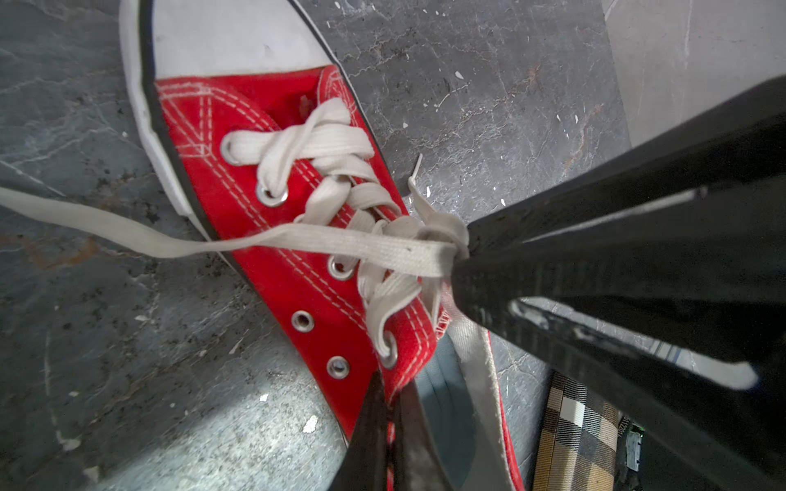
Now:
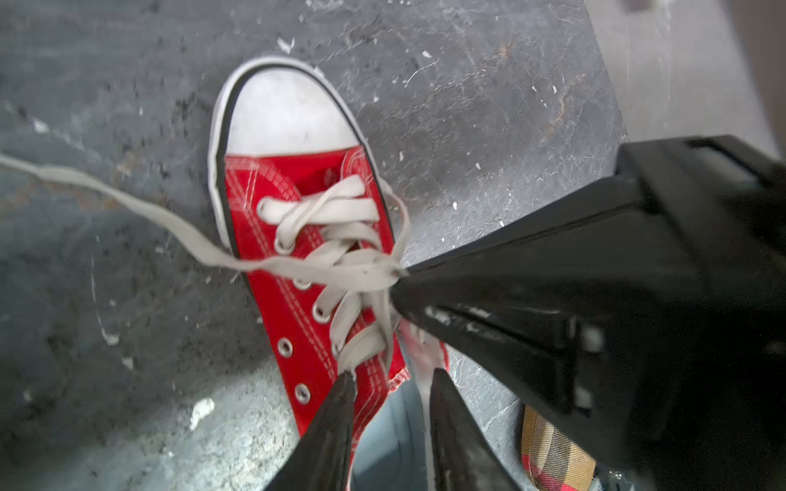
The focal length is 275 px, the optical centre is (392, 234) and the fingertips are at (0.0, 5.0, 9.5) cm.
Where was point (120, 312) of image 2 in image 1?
[84, 407]
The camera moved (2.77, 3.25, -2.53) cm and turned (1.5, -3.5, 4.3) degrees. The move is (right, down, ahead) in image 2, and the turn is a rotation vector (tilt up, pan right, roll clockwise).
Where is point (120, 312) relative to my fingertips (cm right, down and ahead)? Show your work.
Match in image 1: (84, 407)
Lens distortion: small
Corrected for the turn = (84, 407) rotated by (-1.5, 3.5, -4.3) degrees = (128, 427)
Disparity in y = 427 - 312 = 115 px
Pixels from centre = 427 - 234 = 193 px
Depth = (focal length * move down - pixels from centre * move ahead) / disparity = (275 * 3.25 - 193 * (-2.53)) / 115 = (893.75 - (-488.29)) / 115 = 1382.04 / 115 = 12.0 cm
Right of the camera ~ -11.9 cm
Down from the camera ~ 3.2 cm
From the fingertips = (right, down, depth) - fingertips = (-11.9, 3.2, 12.0) - (0.0, 5.0, 9.5) = (-11.9, -1.8, 2.5) cm
Between the fingers? no
